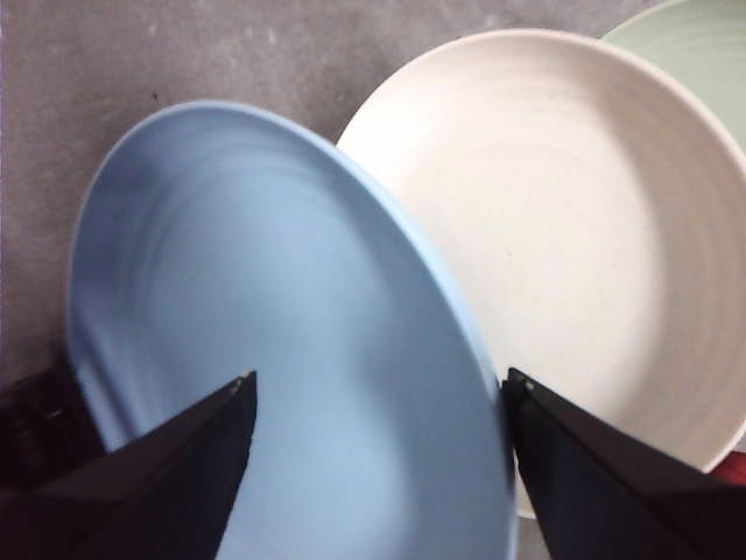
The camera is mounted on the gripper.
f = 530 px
Is the sage-green plate at (688,53) to the right of the blue plate at (293,351) or to the left of it, in the image?
(A) left (B) right
=> B
quick depth q: does the blue plate at (293,351) need to go farther from the cam or closer to the cam to get to the sage-green plate at (688,53)?
(A) closer (B) farther
=> B
The plate rack at (35,426) is the target. Which way does the sage-green plate at (688,53) have to move in the image to reach it, right or left?
(A) left (B) right
=> A
Looking at the frame, which way is the sage-green plate at (688,53) from the plate rack at (35,426), up or down?
(A) up (B) down
=> A
